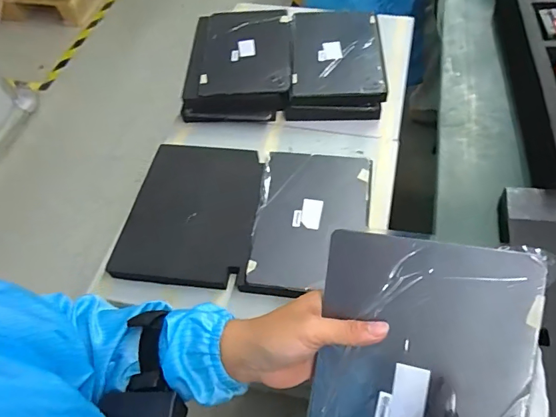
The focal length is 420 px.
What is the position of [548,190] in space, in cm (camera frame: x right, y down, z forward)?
(33.8, -2.3, 50.9)

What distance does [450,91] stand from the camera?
663mm

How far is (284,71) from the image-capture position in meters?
0.80

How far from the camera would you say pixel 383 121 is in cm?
80.4

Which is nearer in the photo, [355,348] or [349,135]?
[355,348]

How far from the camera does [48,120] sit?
1.71 m

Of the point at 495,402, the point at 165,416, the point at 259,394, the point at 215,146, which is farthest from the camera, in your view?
the point at 259,394

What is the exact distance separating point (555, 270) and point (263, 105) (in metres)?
0.59

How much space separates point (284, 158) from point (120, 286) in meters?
0.34

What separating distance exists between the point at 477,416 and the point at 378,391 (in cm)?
7.7

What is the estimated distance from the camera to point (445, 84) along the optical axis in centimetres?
66.9

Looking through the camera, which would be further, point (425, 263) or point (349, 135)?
point (349, 135)

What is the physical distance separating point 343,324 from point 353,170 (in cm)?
39.6

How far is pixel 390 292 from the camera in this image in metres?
0.34

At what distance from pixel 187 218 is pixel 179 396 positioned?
1.142 feet

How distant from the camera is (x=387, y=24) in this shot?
939 millimetres

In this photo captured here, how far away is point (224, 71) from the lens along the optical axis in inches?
32.45

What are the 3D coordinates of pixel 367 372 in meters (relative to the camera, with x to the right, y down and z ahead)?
(0.076, 0.139, 0.348)

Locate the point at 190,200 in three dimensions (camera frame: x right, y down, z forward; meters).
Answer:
(-0.140, -0.012, 0.691)

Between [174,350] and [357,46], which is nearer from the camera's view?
[174,350]

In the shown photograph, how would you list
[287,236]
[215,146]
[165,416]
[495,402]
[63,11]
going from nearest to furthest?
1. [495,402]
2. [165,416]
3. [287,236]
4. [215,146]
5. [63,11]

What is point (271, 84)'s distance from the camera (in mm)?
779

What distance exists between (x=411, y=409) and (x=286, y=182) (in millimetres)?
429
